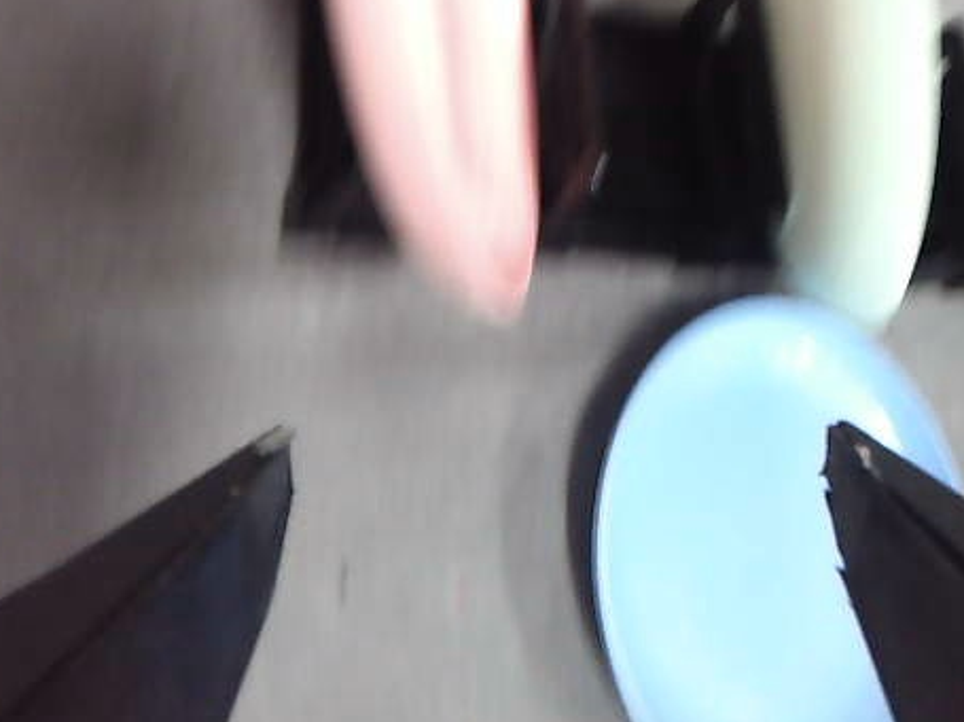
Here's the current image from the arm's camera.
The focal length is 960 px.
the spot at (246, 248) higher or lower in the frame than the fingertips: higher
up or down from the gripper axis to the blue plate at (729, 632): down
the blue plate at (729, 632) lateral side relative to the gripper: right
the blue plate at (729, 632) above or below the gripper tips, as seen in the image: below
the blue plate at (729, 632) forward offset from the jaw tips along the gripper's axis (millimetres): 196
